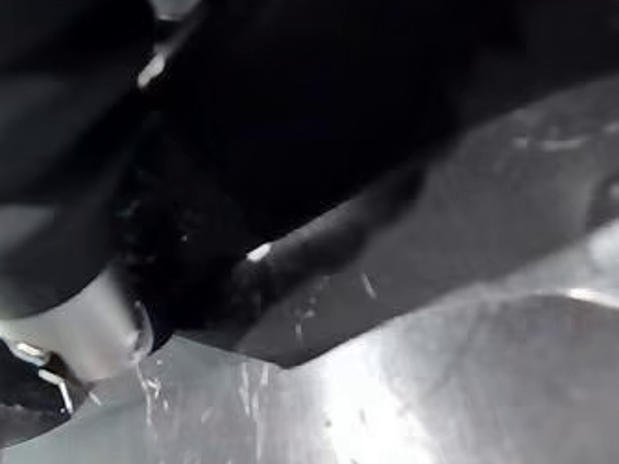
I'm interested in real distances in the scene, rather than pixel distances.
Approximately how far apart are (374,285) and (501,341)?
0.083 ft

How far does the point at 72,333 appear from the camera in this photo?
9.7 centimetres

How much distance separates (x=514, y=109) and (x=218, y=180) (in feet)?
0.177

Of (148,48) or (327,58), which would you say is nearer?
(148,48)

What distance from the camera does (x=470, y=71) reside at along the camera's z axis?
0.315 feet

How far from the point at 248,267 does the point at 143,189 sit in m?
0.030

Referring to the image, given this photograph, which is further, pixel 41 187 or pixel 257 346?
pixel 257 346

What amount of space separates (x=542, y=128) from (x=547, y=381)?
4.0cm

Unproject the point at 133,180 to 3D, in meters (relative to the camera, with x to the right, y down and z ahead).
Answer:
(-0.034, -0.010, 0.111)

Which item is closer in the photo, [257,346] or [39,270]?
[39,270]

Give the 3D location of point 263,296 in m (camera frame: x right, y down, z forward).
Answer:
(-0.010, 0.014, 0.126)

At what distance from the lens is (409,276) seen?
0.107 meters

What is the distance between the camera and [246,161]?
11.1 centimetres

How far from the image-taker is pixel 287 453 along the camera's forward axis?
0.375ft

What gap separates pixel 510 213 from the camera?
0.322 ft

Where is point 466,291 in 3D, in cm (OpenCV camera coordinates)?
(2.6, 1.0, 10.1)

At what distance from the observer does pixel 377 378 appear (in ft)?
0.352

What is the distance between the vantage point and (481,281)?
0.100 metres

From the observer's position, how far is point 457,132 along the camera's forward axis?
104 mm

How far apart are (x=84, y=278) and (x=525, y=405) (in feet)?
0.231
